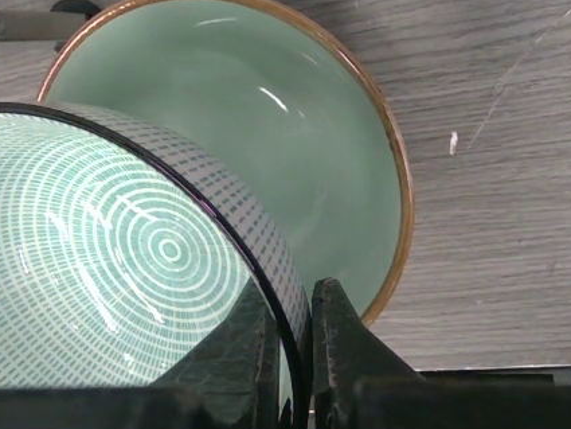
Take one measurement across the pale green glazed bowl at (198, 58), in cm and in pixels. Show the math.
True size ≈ 10.2 cm
Edge pixels: (106, 11), (411, 227)
Size in pixels = √((411 - 106)² + (227 - 11)²) = 374 px
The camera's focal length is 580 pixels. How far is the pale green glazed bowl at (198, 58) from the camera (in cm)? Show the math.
Distance from the camera = focal length × true size / size in pixels = 580 × 10.2 / 374 = 15.8 cm
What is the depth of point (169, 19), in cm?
15.8
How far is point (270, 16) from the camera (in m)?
0.149
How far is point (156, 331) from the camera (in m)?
0.164
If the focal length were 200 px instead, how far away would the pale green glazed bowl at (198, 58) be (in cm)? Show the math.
Distance from the camera = focal length × true size / size in pixels = 200 × 10.2 / 374 = 5.5 cm
